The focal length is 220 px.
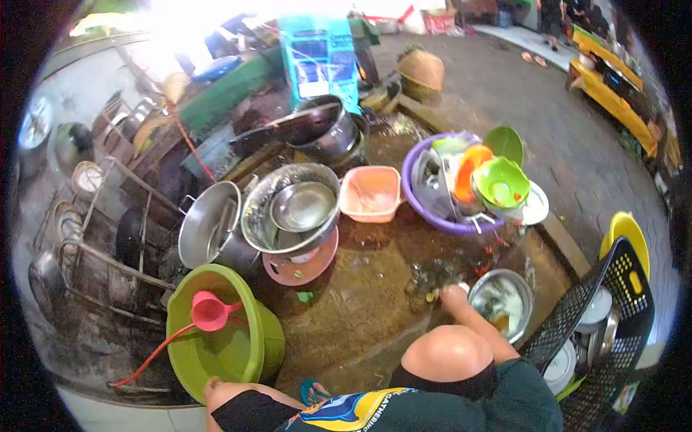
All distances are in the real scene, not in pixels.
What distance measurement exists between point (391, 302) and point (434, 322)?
0.542ft

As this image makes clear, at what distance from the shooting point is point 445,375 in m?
0.23

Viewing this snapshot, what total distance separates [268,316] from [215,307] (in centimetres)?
22.5

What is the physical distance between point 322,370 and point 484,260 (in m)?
0.69

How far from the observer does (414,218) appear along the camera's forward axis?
0.84m

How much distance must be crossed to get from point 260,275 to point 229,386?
1.820 ft

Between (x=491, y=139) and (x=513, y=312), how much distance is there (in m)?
0.59

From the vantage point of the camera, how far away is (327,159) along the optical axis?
873 mm

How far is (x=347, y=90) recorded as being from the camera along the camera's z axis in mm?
1026

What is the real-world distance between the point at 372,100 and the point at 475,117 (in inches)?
24.36

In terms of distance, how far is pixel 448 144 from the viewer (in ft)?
2.37

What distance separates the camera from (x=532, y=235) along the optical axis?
63.5 centimetres

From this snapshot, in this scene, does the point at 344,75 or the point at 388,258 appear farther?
the point at 344,75

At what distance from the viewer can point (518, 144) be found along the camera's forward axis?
555mm

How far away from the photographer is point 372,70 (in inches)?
47.50

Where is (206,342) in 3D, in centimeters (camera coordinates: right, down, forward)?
(-56.7, 49.5, 63.8)

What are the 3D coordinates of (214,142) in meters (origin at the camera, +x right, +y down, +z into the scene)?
(-0.785, -0.438, 1.059)

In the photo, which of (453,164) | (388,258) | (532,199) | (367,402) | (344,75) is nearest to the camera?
(367,402)

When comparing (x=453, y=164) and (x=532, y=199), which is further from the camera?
(x=453, y=164)

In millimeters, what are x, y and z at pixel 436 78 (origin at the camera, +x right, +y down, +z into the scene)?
(521, -834, 1056)

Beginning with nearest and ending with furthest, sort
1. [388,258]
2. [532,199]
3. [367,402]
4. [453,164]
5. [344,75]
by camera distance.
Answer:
[367,402] → [532,199] → [453,164] → [388,258] → [344,75]

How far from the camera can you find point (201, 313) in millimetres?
584
